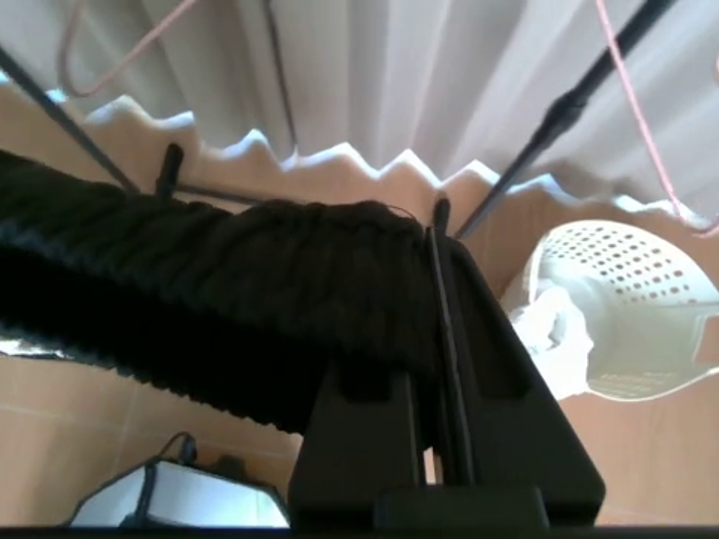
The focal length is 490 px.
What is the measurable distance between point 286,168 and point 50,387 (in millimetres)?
826

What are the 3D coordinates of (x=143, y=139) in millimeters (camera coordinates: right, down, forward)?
(-607, -366, 1394)

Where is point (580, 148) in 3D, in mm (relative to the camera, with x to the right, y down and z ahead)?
(523, -285, 1131)

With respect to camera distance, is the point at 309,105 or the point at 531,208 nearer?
the point at 309,105

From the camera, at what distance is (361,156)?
1.348 meters

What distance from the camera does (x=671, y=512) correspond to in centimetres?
122.0

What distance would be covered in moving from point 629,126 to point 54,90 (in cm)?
138.9

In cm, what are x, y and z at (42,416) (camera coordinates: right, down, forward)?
(-77.6, 36.3, 122.0)

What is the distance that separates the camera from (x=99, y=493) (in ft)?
3.127

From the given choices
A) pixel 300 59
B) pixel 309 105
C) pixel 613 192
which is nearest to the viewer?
pixel 300 59

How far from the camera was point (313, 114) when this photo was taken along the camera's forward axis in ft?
3.768

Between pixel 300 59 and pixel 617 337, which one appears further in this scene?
pixel 617 337

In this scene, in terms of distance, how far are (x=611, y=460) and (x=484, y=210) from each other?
33.65 inches

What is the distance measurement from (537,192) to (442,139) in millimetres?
396

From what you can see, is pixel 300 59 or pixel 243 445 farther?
pixel 243 445

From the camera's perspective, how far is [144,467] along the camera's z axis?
37.72 inches

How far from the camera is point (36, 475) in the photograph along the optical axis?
3.897 ft

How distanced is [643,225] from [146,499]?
1436mm

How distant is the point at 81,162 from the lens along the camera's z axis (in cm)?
138.1

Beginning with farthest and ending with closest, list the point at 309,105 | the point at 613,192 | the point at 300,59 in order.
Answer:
1. the point at 613,192
2. the point at 309,105
3. the point at 300,59

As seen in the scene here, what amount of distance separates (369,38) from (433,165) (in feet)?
1.711

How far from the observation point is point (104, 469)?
1.199 metres

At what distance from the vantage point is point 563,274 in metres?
1.304
